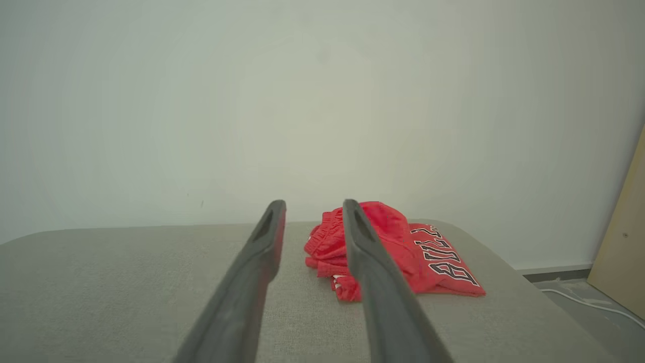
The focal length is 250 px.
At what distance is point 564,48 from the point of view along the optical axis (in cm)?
59.0

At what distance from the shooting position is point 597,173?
686 millimetres

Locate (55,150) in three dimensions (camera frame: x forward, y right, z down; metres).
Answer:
(0.620, -0.704, -0.134)

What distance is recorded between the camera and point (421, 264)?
1.130 feet

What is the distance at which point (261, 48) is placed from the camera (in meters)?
0.58

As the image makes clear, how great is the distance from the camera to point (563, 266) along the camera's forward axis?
815 mm

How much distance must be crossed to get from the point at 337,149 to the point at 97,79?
2.003ft

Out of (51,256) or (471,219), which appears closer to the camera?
(51,256)

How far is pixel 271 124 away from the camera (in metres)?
0.63

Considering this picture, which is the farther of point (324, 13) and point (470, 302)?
point (324, 13)

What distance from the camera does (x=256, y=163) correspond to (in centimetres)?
65.5

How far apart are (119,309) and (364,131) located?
594 mm

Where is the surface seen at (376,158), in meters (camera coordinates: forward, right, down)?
(0.661, 0.142, -0.115)

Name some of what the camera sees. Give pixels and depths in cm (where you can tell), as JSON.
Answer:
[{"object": "white cable", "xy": [610, 310]}, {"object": "garment", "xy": [398, 227], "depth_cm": 36.0}, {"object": "leaning wooden panel", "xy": [622, 242]}]

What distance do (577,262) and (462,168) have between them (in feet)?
1.96

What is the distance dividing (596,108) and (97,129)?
1316 millimetres

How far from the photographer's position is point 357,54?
0.59 metres

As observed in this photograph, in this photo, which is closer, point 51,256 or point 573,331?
point 573,331
